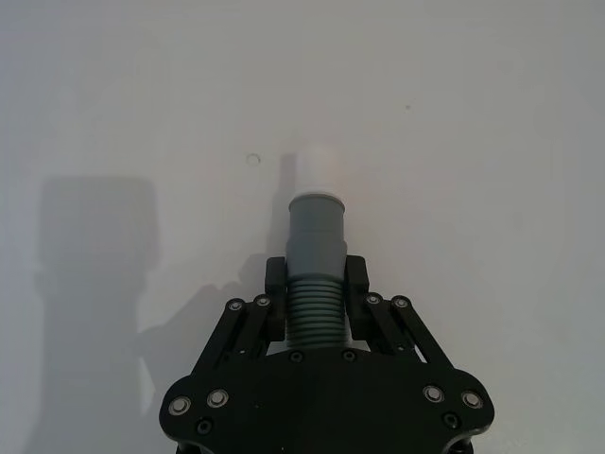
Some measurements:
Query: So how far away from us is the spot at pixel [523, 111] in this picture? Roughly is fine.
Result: 23 cm.
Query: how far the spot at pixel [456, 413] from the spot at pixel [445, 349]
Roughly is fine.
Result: 8 cm.
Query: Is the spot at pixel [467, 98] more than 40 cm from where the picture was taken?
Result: No.
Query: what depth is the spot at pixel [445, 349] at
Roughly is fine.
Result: 18 cm.
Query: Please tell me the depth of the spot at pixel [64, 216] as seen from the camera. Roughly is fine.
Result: 17 cm.
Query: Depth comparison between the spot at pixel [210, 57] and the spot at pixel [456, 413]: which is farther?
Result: The spot at pixel [210, 57].
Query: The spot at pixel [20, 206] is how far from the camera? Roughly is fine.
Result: 17 cm.
